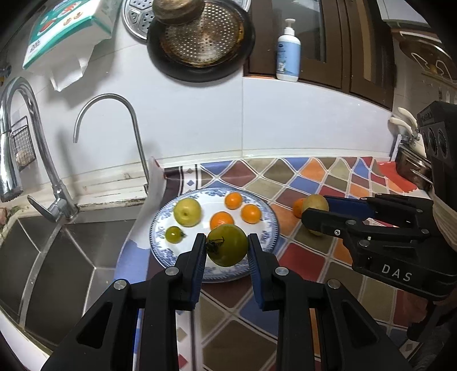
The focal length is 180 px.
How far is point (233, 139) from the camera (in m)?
0.42
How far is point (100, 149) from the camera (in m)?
0.36
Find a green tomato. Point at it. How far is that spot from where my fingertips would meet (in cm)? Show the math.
Where the fingertips would meet: pixel (225, 239), depth ≈ 13.1 cm
Green tomato: pixel (227, 249), depth ≈ 11.1 cm
Forward = object depth - fingertip depth = 11.1 - 13.1 = -2.0 cm
Right of the fingertips ≈ 0.1 cm
Down from the fingertips ≈ 0.2 cm
Total distance = √(forward² + right² + down²) = √((-2.0)² + 0.1² + 0.2²) = 2.0 cm
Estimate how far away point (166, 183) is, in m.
0.41
